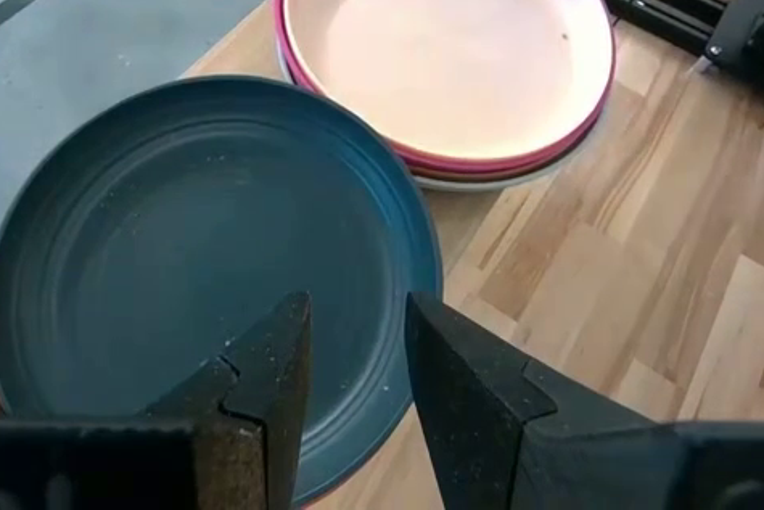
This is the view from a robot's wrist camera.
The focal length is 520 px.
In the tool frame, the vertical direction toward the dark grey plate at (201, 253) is down.
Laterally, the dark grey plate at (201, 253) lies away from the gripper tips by 2.6 inches to the left.
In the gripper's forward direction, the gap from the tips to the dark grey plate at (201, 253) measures 5.1 inches.
